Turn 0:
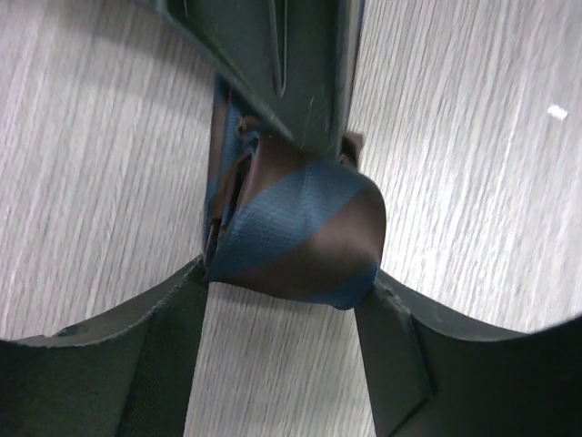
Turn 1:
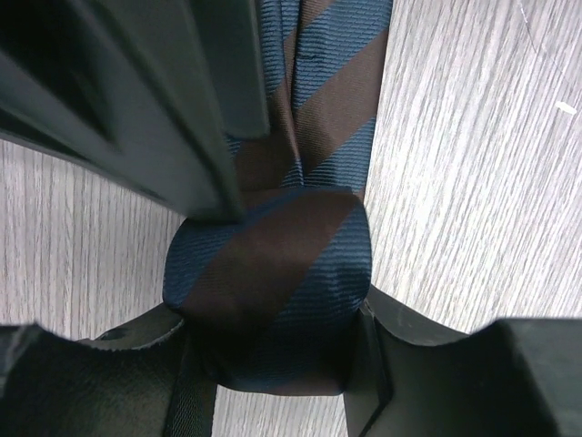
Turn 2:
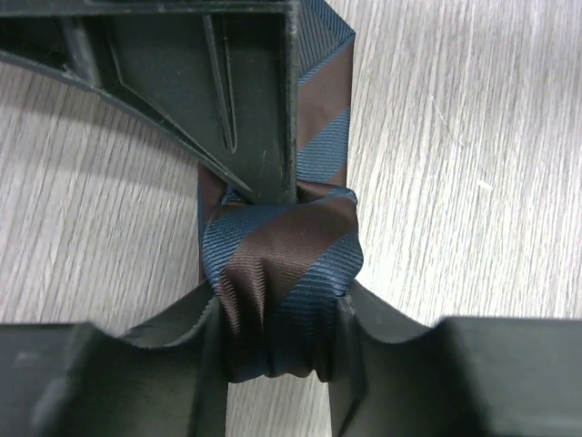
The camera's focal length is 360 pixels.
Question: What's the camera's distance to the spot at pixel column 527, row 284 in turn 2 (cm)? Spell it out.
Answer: eighteen centimetres

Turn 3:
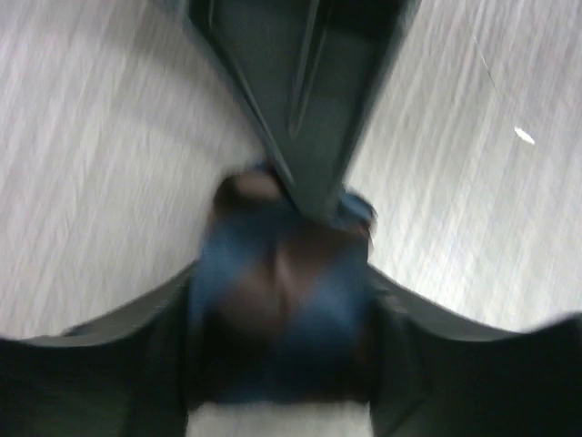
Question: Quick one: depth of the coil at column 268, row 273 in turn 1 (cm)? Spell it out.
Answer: nine centimetres

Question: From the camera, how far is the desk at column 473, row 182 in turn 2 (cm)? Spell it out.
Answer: eighteen centimetres

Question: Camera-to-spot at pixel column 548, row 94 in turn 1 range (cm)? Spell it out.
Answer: thirteen centimetres

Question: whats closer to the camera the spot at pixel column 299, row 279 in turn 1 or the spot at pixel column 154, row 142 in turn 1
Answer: the spot at pixel column 154, row 142 in turn 1

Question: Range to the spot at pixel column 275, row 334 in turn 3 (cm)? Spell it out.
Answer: eleven centimetres

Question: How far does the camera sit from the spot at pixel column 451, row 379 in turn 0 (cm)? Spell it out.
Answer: six centimetres

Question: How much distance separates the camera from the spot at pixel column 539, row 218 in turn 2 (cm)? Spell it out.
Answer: eighteen centimetres

